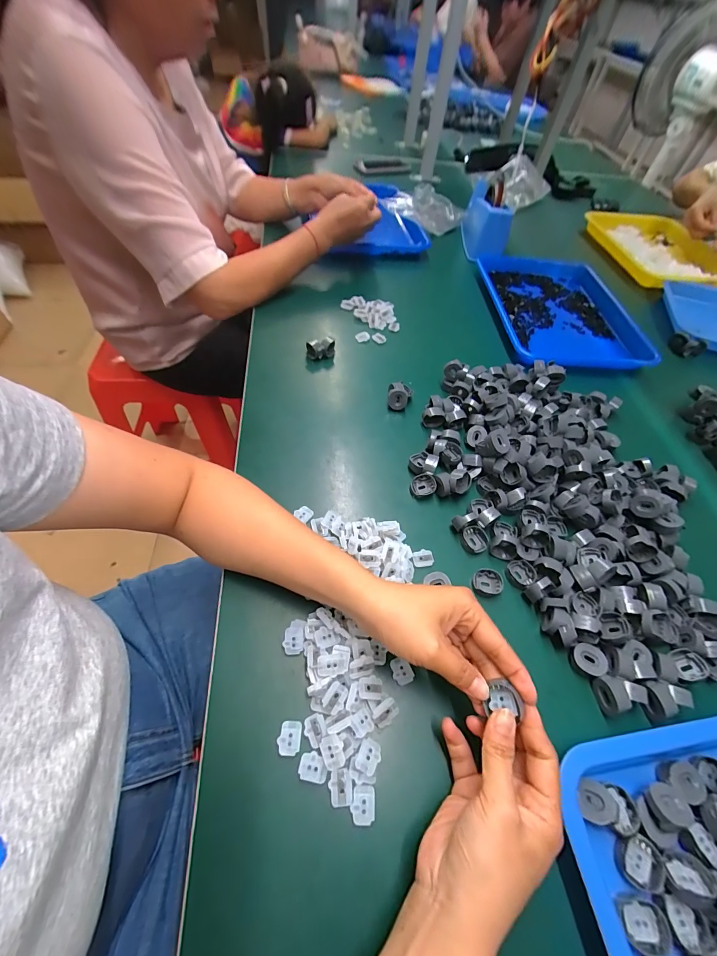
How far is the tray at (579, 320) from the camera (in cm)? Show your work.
Edge pixels: (477, 262), (659, 361)
Physical size ≈ 38.2 cm
Size in the image = √((659 - 477)² + (361 - 262)²) = 207 px
Focal length ≈ 360 px
Depth = focal length × physical size / size in the image = 360 × 38.2 / 207 = 66.4 cm
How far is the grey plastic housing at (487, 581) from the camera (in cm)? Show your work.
Edge pixels: (471, 583), (503, 583)
Physical size ≈ 3.3 cm
Size in the image = 503 - 471 = 32 px
Depth = focal length × physical size / size in the image = 360 × 3.3 / 32 = 37.1 cm
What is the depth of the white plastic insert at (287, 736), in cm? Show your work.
Edge pixels: (291, 720), (287, 757)
Physical size ≈ 2.9 cm
Size in the image = √((291 - 287)² + (757 - 720)²) = 37 px
Depth = focal length × physical size / size in the image = 360 × 2.9 / 37 = 28.2 cm
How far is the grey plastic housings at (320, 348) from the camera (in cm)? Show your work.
Edge pixels: (306, 349), (335, 349)
Physical size ≈ 4.3 cm
Size in the image = 335 - 306 = 29 px
Depth = focal length × physical size / size in the image = 360 × 4.3 / 29 = 53.4 cm
